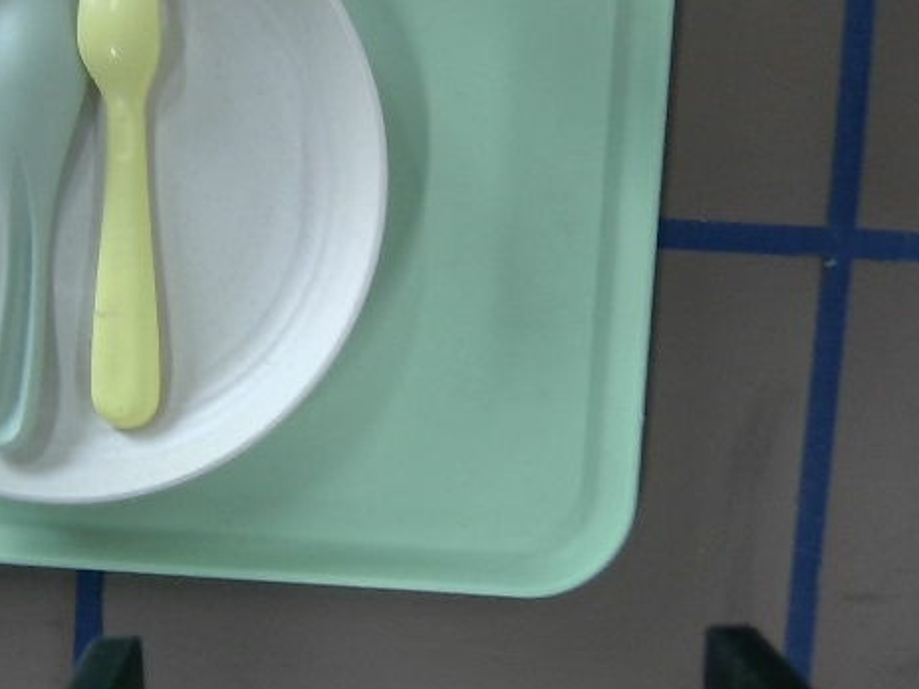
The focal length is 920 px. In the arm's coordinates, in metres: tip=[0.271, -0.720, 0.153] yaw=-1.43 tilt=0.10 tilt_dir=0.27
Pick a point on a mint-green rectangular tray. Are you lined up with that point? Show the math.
Mint-green rectangular tray: pixel (461, 457)
Going straight down, the gripper lands at: (395, 491)
Offset right in the image ≈ 0.023 m
Offset up in the image ≈ 0.011 m
Image right, in the arm's axes = (cos(yaw), sin(yaw)) = (cos(-1.43), sin(-1.43)) = (0.140, -0.990)
Image up, in the arm's axes = (-sin(yaw), cos(yaw)) = (0.990, 0.140)
Move = offset right * image right + offset up * image up = 0.023 * (0.140, -0.990) + 0.011 * (0.990, 0.140) = (0.014, -0.021) m
New position = tip + move = (0.271, -0.720) + (0.014, -0.021) = (0.285, -0.741) m
Distance to move = sqrt(0.014^2 + (-0.021)^2) = 0.025 m
Lined up (within 0.02 m)? 0.025 >= 0.02, so no
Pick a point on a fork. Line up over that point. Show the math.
Fork: pixel (118, 14)
Going straight down, the gripper lands at: (395, 491)
Offset right in the image ≈ -0.081 m
Offset up in the image ≈ 0.151 m
Image right, in the arm's axes = (cos(yaw), sin(yaw)) = (cos(-1.43), sin(-1.43)) = (0.140, -0.990)
Image up, in the arm's axes = (-sin(yaw), cos(yaw)) = (0.990, 0.140)
Move = offset right * image right + offset up * image up = -0.081 * (0.140, -0.990) + 0.151 * (0.990, 0.140) = (0.138, 0.101) m
New position = tip + move = (0.271, -0.720) + (0.138, 0.101) = (0.409, -0.619) m
Distance to move = sqrt(0.138^2 + 0.101^2) = 0.171 m
Lined up to begin with (within 0.02 m)? 0.171 >= 0.02, so no
